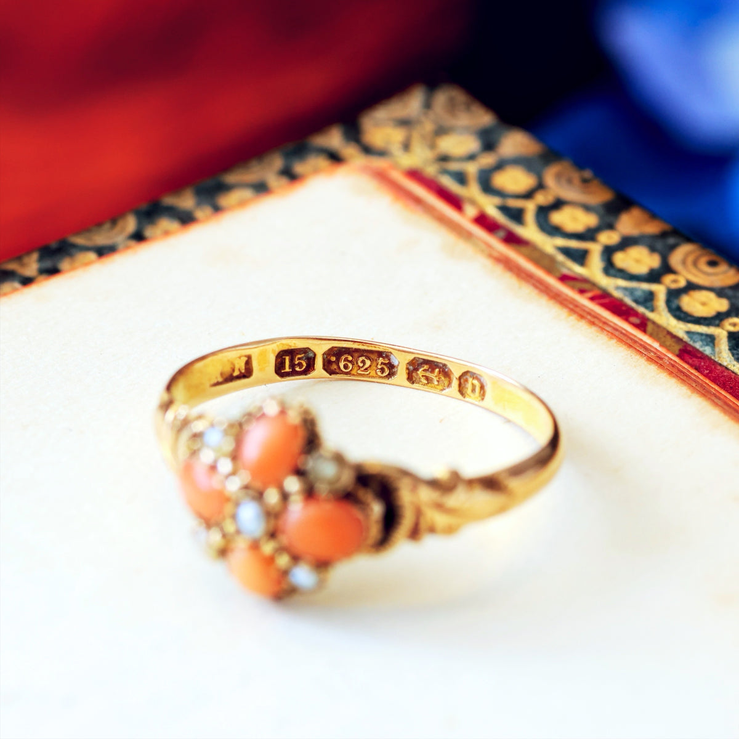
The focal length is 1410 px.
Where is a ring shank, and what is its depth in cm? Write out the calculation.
Location: (385, 372)
Edge pixels: (193, 361), (559, 440)
Size in pixels = √((559 - 193)² + (440 - 361)²) = 374 px
Physical size ≈ 2.1 cm
Distance = focal length × physical size / size in pixels = 1410 × 2.1 / 374 = 7.9 cm
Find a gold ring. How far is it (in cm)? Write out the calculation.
Location: (313, 481)
Edge pixels: (174, 467), (558, 446)
Size in pixels = √((558 - 174)² + (467 - 446)²) = 385 px
Physical size ≈ 1.8 cm
Distance = focal length × physical size / size in pixels = 1410 × 1.8 / 385 = 6.6 cm
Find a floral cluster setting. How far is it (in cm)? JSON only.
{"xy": [274, 497], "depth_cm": 6.4}
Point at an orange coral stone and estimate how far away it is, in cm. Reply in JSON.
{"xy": [322, 529], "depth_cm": 6.4}
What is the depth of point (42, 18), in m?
0.085
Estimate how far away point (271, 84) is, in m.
0.099
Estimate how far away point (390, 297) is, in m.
0.085
